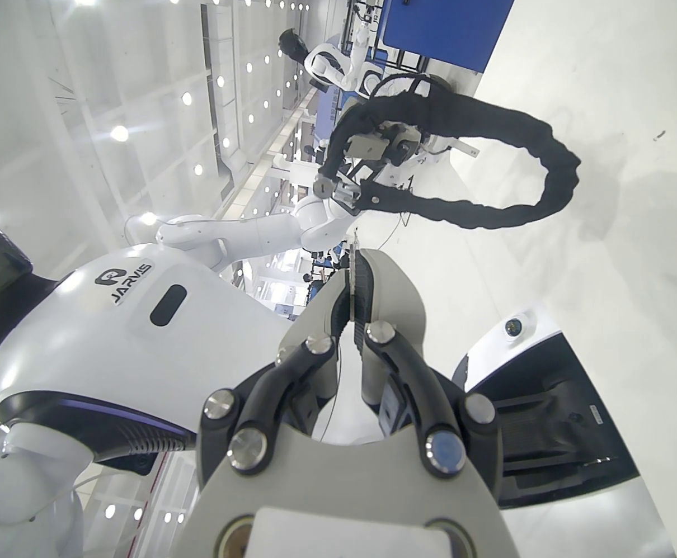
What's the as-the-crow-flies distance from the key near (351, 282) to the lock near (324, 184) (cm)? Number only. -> 16.8
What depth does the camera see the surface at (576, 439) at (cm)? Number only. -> 56.1
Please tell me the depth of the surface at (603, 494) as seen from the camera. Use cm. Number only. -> 41.6
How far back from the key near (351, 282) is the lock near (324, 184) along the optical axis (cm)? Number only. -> 13.9
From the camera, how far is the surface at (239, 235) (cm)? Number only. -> 61.7
